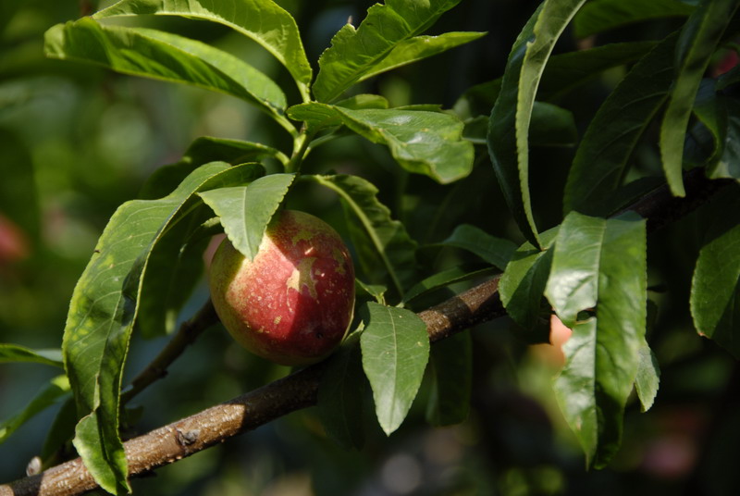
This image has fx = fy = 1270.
the narrow lanceolate leaf located at column 598, row 323 measured width ... 3.1 centimeters
